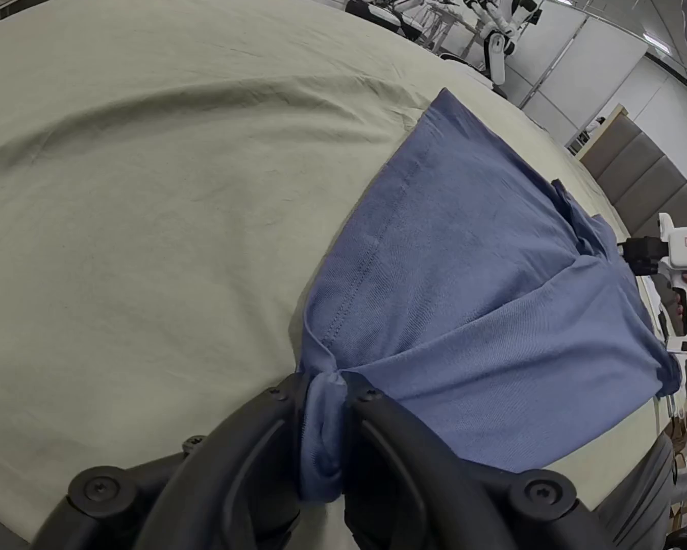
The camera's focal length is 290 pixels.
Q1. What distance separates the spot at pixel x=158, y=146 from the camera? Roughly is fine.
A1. 12 cm

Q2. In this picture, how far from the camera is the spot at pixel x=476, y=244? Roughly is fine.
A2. 18 cm

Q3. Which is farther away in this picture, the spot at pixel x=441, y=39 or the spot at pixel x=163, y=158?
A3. the spot at pixel x=441, y=39

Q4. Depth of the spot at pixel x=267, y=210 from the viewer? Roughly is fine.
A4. 13 cm

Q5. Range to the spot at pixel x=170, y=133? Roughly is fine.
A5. 13 cm

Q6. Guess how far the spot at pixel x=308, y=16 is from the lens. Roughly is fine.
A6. 43 cm

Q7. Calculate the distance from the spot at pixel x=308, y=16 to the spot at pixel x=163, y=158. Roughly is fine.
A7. 57 cm

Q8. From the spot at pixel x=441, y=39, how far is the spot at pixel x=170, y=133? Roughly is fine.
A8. 483 cm

